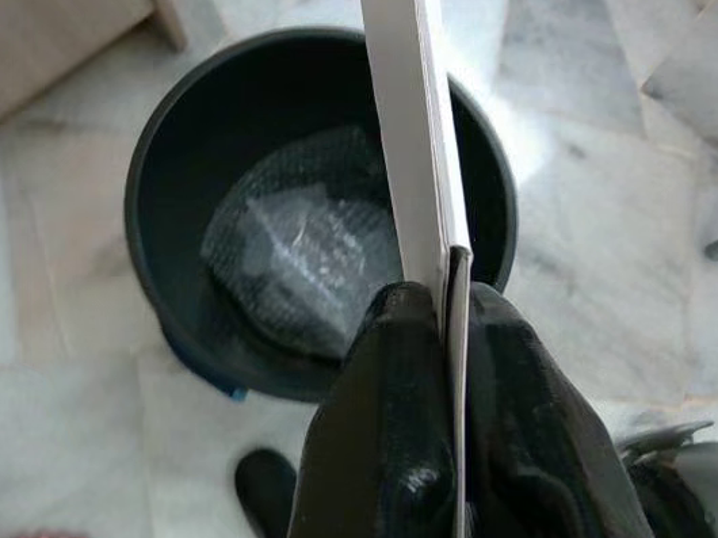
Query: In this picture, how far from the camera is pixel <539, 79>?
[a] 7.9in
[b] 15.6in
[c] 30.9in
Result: [c]
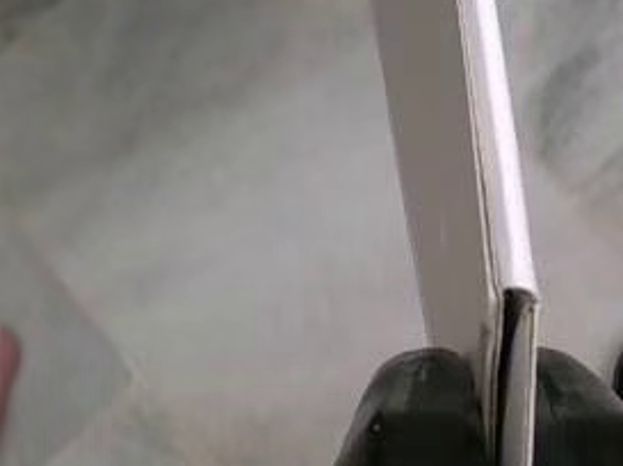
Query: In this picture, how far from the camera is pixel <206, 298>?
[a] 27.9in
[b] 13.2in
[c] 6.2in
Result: [a]
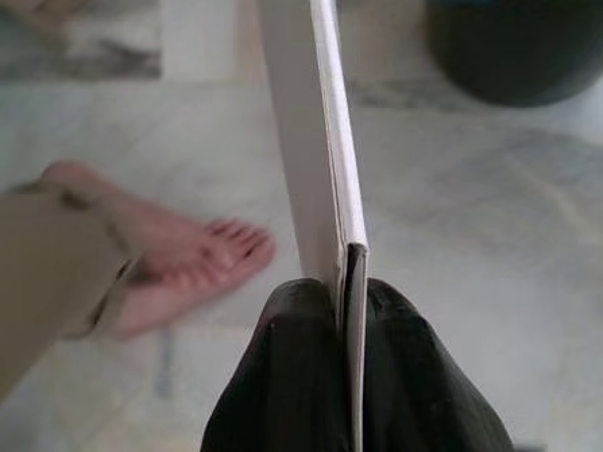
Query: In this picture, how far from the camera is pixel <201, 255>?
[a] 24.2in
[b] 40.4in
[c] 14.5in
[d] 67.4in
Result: [a]
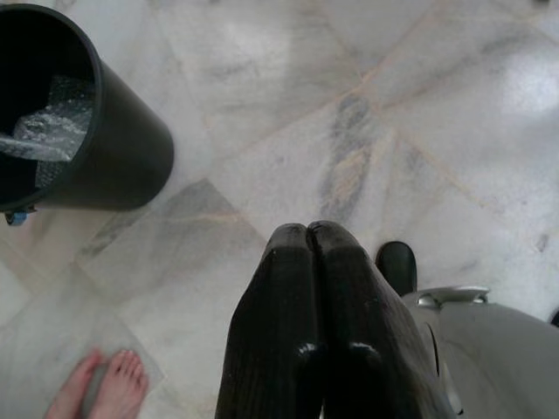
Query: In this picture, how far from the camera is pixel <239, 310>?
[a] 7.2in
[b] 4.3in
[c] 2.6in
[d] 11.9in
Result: [c]
